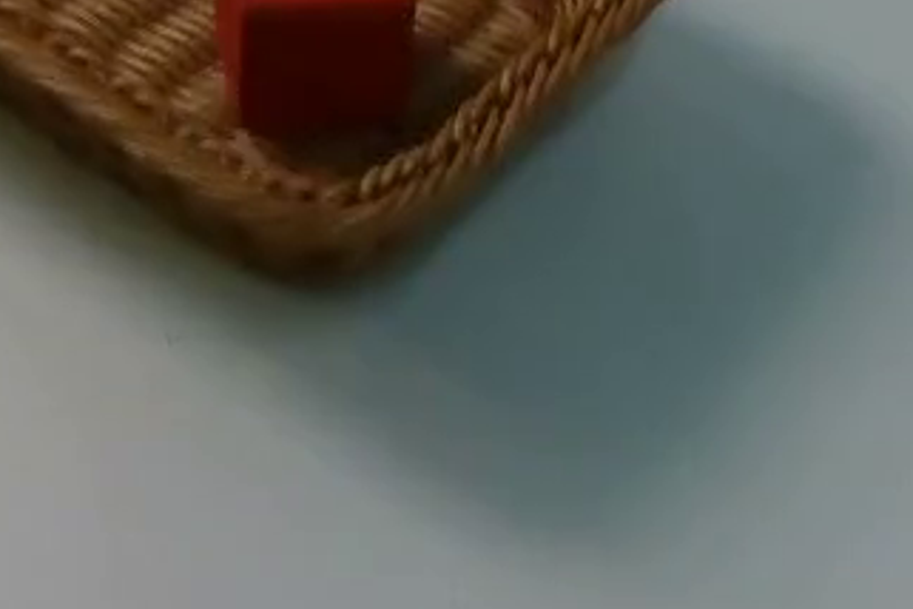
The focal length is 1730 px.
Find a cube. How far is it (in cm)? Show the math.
Location: (314, 1)
Endpoints: (216, 23), (413, 15)
Size in pixels = sqrt((413 - 216)**2 + (23 - 15)**2) = 197 px
Actual size ~ 5.8 cm
Distance from the camera = focal length * actual size / size in pixels = 1730 * 5.8 / 197 = 50.9 cm
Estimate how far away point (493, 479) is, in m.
0.467
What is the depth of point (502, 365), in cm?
49.4
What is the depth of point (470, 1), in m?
0.579
